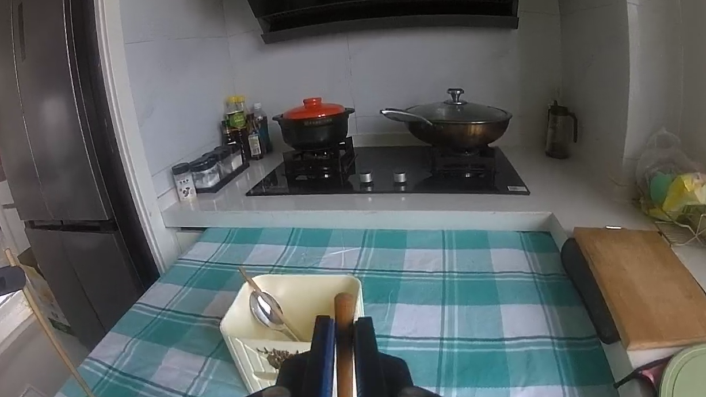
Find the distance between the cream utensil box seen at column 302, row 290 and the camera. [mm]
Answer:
486 millimeters
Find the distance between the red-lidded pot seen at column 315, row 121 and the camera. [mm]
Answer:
972 millimeters
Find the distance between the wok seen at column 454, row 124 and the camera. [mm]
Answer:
826 millimeters
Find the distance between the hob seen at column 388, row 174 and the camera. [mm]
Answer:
974 millimeters
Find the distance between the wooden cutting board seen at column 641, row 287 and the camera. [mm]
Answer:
400 millimeters
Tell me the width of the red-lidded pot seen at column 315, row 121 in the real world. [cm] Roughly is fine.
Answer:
21 centimeters
